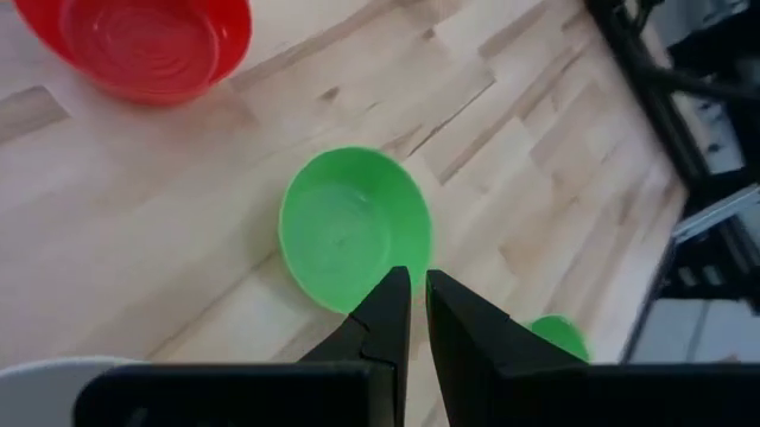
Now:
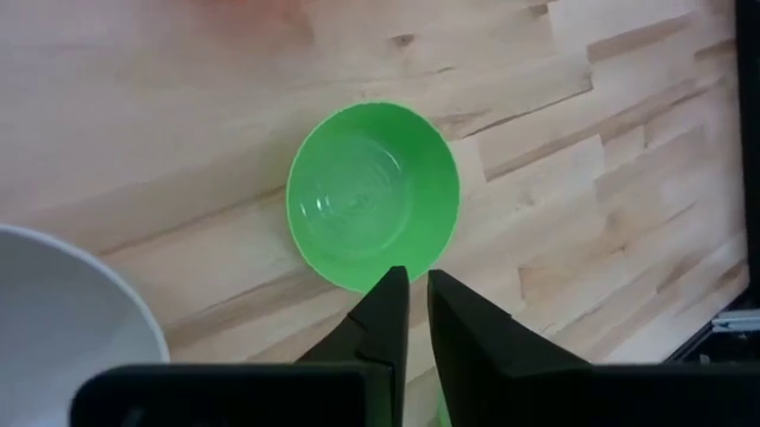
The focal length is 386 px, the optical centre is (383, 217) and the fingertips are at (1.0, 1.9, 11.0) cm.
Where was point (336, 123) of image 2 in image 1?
[302, 182]
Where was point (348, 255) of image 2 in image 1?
[354, 289]
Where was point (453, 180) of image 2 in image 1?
[414, 194]
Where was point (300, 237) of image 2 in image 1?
[309, 287]
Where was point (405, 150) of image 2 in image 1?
[365, 182]
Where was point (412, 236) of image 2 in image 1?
[400, 251]
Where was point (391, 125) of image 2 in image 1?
[346, 166]
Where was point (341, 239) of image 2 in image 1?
[342, 277]
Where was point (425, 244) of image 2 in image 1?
[414, 254]
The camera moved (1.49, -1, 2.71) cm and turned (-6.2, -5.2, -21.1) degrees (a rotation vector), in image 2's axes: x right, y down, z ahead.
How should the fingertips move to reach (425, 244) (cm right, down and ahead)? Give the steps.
Same point in image 1: (414, 254)
Lens distortion: small
Corrected for the turn = (414, 254) rotated by (6.2, 5.2, 21.1) degrees = (441, 228)
Disparity in x = 441 − 425 = 16 px
Pixels from centre = 441 − 383 = 58 px
Depth = (focal length × move right − pixels from centre × move ahead) ÷ disparity = (386 × 1.49 − 58 × 2.71) ÷ 16 = (575.14 − 157.18) ÷ 16 = 417.96 ÷ 16 = 26.1 cm
Right of the camera = (x − centre x) × depth ÷ focal length = (425 − 383) × 26.1 ÷ 386 = 2.8 cm
Down from the camera = (y − centre y) × depth ÷ focal length = (244 − 217) × 26.1 ÷ 386 = 1.8 cm
Offset = (right, down, depth) − fingertips = (2.8, 1.8, 26.1) − (1.0, 1.9, 11.0) = (1.8, -0.1, 15.1) cm
Between the fingers? no
